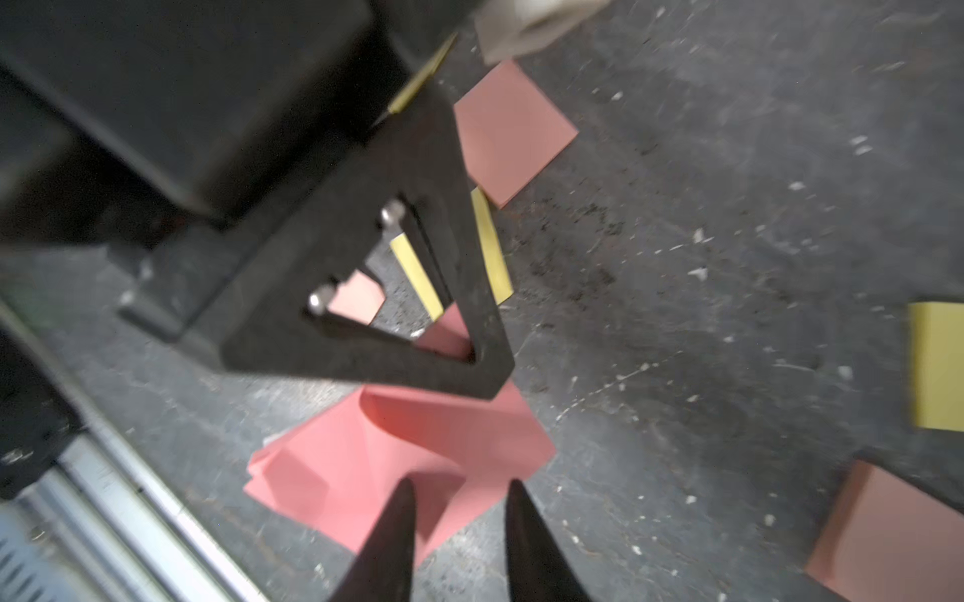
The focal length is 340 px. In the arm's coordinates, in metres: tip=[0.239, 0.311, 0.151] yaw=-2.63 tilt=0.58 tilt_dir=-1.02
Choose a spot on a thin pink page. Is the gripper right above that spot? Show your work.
Thin pink page: pixel (513, 128)
Where the gripper would land: (467, 477)
Error right in the image ≈ 0.030 m
Error up in the image ≈ 0.186 m
Image right, in the arm's axes = (cos(yaw), sin(yaw)) = (cos(-2.63), sin(-2.63)) = (-0.872, -0.490)
Image up, in the arm's axes = (-sin(yaw), cos(yaw)) = (0.490, -0.872)
Move = error right * image right + error up * image up = 0.030 * (-0.872, -0.490) + 0.186 * (0.490, -0.872) = (0.065, -0.177) m
Target = tip + move = (0.239, 0.311) + (0.065, -0.177) = (0.304, 0.134) m
Length of the move = sqrt(0.065^2 + (-0.177)^2) = 0.189 m
Lined up (within 0.02 m)? 0.189 >= 0.02, so no
